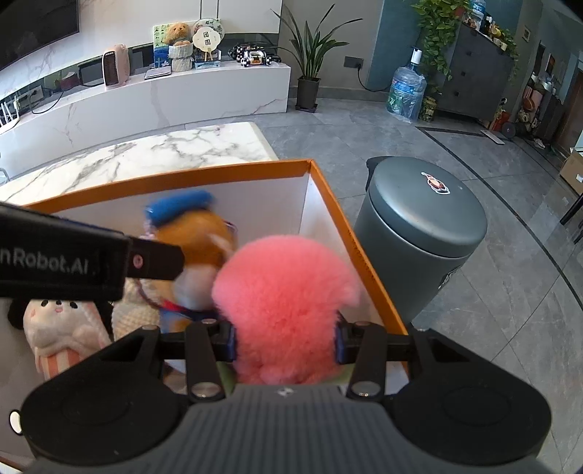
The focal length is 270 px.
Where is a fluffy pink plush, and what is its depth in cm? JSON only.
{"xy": [284, 292], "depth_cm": 10.9}
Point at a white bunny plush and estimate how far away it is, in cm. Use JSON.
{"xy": [62, 328], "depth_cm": 14.9}
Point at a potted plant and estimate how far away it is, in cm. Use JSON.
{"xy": [308, 73], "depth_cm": 147.9}
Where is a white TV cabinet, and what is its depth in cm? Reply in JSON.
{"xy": [146, 98], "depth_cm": 116.9}
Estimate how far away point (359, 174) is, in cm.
119.3
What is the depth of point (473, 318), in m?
0.73
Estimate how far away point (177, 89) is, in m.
1.21
